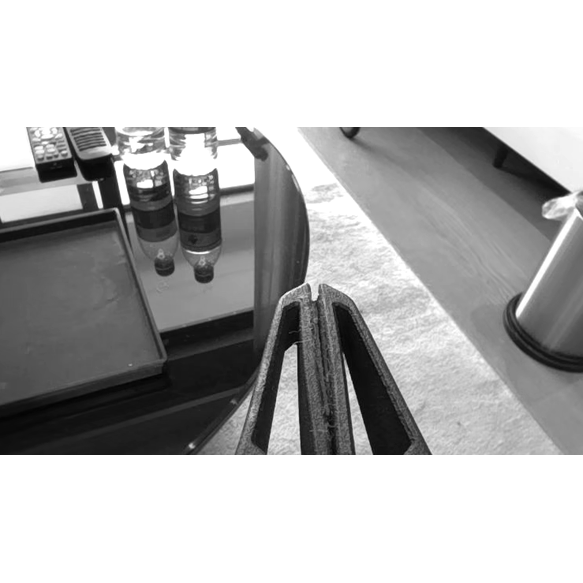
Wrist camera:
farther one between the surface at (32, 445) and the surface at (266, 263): the surface at (266, 263)
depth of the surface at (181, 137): 65.8 cm
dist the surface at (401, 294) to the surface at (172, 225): 71.6 cm
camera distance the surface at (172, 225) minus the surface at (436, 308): -56.9 cm
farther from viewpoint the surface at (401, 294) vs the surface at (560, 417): the surface at (401, 294)
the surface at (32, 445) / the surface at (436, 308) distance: 95.5 cm
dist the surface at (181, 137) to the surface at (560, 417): 85.1 cm
